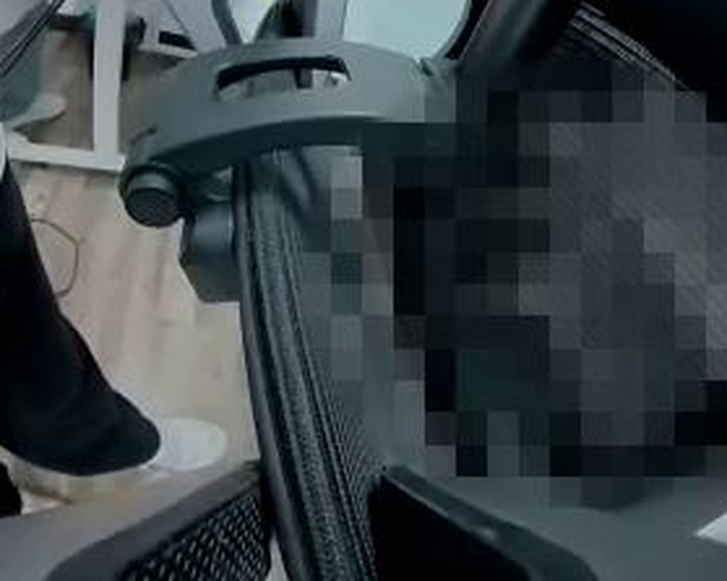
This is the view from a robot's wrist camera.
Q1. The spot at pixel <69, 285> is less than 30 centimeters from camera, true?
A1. no

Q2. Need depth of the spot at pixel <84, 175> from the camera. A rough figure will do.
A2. about 102 centimeters

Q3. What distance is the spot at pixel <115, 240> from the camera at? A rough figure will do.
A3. about 97 centimeters

